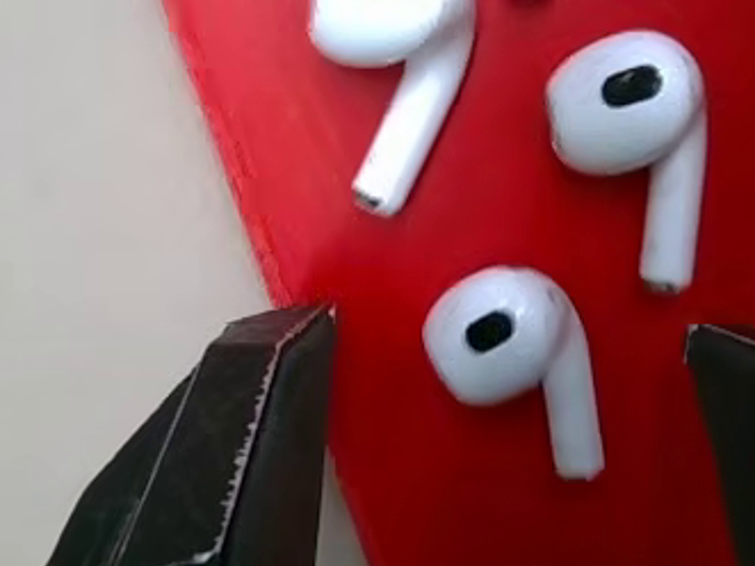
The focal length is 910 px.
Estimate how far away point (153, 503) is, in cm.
6.3
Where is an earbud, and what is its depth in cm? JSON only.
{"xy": [626, 103], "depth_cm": 9.3}
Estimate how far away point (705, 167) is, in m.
0.10
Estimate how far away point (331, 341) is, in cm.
10.3
